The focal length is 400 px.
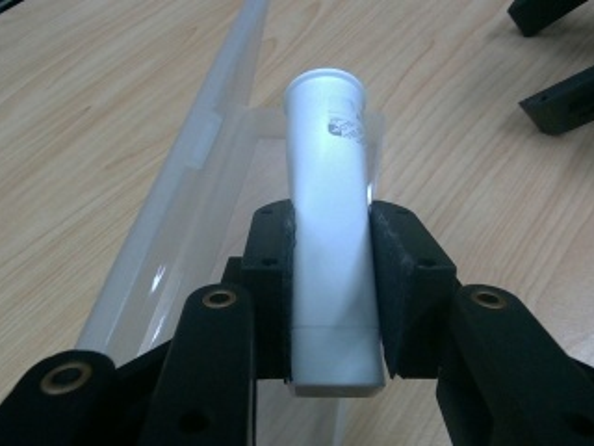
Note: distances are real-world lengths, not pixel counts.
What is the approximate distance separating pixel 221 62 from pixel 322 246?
0.069 m

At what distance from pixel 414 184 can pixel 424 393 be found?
3.70 inches

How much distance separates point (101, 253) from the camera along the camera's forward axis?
0.197 meters

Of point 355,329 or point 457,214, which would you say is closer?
point 355,329

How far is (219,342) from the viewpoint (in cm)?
6.2

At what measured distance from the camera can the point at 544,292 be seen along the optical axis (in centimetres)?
15.8

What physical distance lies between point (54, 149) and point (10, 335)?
0.117m

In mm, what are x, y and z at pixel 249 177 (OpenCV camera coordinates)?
(-25, -24, 210)

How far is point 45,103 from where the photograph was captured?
0.271 meters

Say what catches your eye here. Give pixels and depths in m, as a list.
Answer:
- smooth white plastic tube (327,196): 0.100 m

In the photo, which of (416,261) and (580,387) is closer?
(580,387)

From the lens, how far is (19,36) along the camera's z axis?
12.86 inches

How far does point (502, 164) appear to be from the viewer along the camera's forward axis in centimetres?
19.3

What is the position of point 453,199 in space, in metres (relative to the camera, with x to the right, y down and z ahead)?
(0.072, -0.011, 0.186)

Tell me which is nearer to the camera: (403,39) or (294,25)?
(403,39)

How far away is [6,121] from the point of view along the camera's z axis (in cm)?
26.7

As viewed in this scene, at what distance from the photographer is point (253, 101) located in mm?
244
